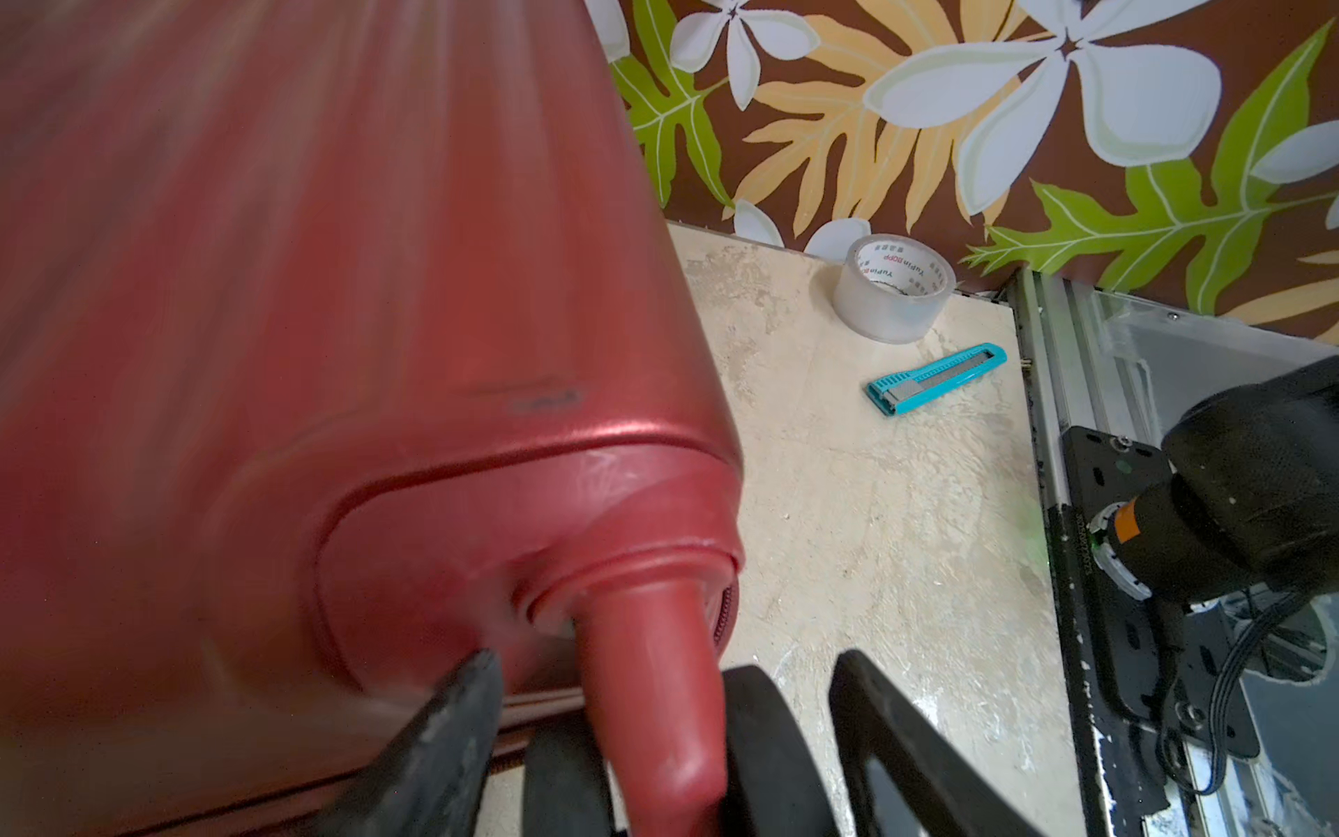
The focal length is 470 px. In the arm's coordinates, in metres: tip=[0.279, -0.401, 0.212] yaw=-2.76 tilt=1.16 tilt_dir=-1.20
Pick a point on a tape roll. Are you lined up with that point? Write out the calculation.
Tape roll: pixel (872, 298)
Going straight down, the gripper lands at: (666, 679)
Offset right in the picture ≈ 0.185 m
Offset up in the picture ≈ 0.317 m
Picture right, in the arm's axes = (cos(yaw), sin(yaw)) = (cos(-2.76), sin(-2.76)) = (-0.928, -0.372)
Picture up, in the arm's axes = (-sin(yaw), cos(yaw)) = (0.372, -0.928)
Move = offset right × picture right + offset up × picture up = 0.185 × (-0.928, -0.372) + 0.317 × (0.372, -0.928) = (-0.054, -0.363) m
Target = tip + move = (0.279, -0.401) + (-0.054, -0.363) = (0.225, -0.764) m
Length of the move = √((-0.054)² + (-0.363)²) = 0.367 m
Lined up (within 0.02 m)? 0.367 ≥ 0.02, so no
